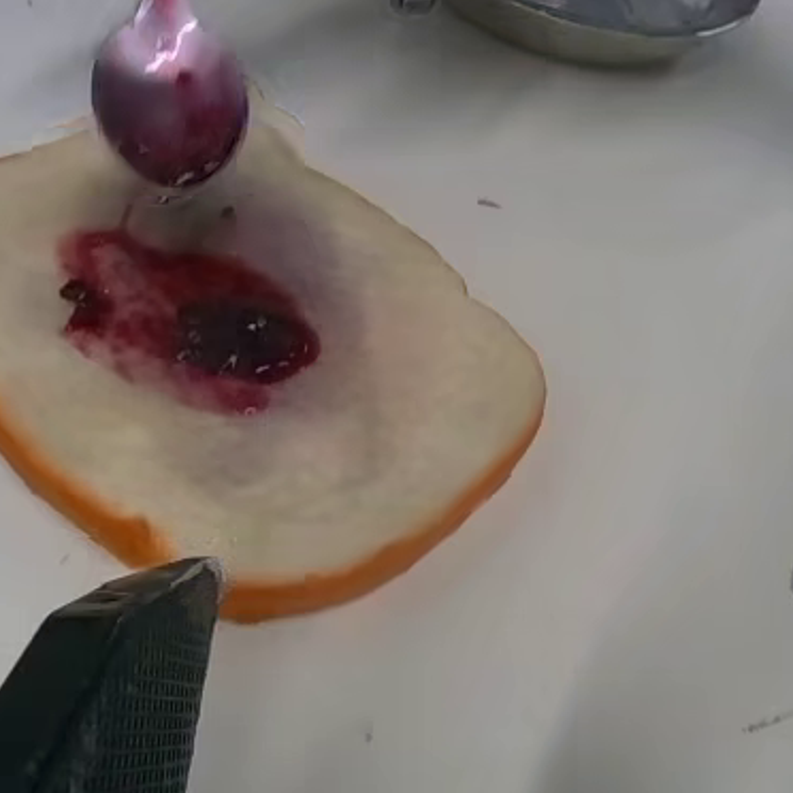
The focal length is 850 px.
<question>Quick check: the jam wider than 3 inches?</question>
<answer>No.</answer>
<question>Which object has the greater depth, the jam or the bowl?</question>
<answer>The bowl.</answer>
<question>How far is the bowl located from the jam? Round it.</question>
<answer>7 inches.</answer>
